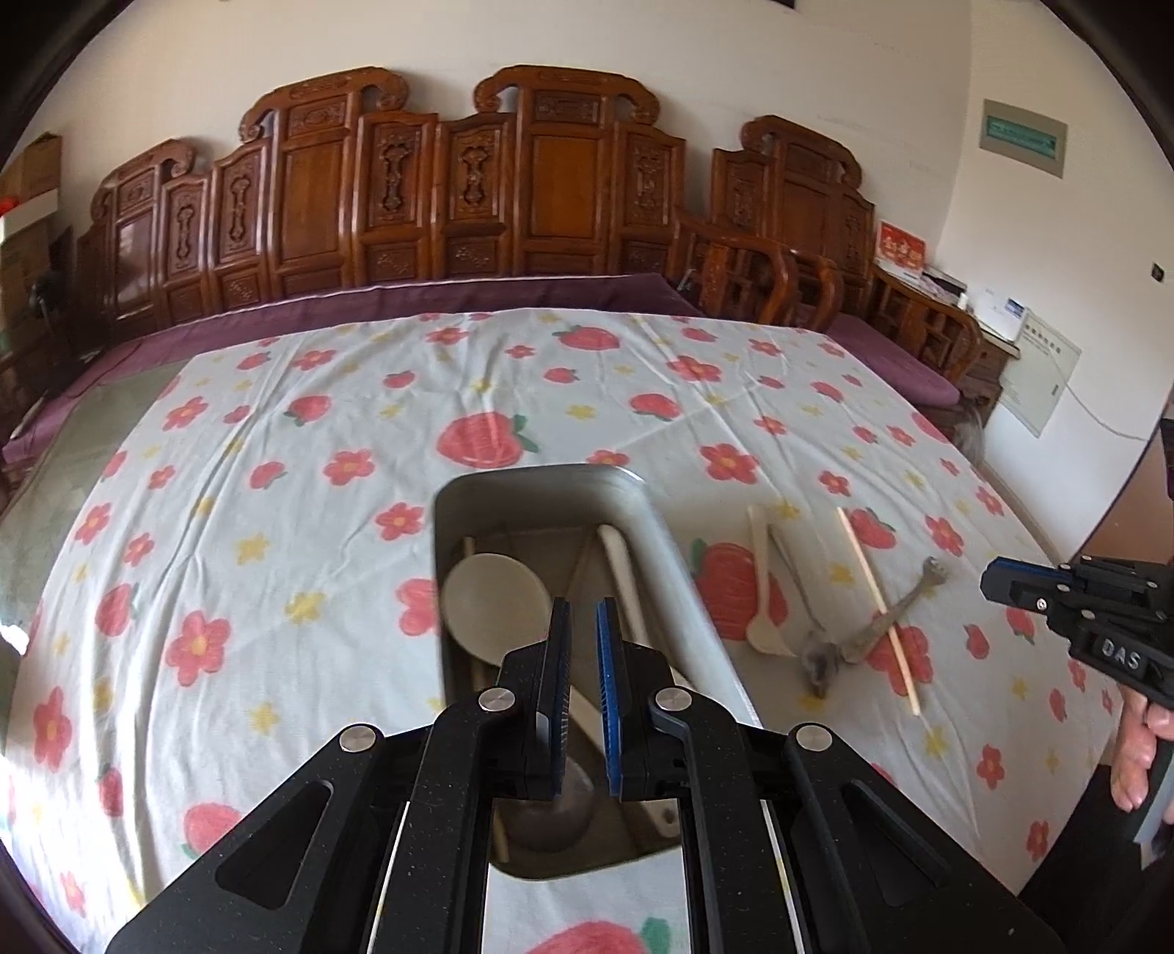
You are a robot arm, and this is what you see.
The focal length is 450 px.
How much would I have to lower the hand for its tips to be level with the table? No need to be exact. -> 4 in
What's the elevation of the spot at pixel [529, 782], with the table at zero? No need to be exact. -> 6 in
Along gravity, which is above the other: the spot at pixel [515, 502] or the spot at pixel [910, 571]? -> the spot at pixel [515, 502]
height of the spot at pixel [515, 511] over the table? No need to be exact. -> 1 in
